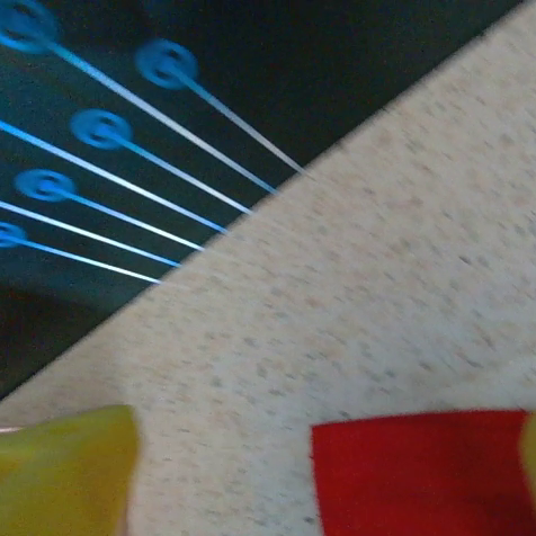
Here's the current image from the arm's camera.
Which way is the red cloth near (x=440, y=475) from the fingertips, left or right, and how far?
Right: 4 centimetres.
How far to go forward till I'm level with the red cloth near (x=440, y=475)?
4 centimetres.
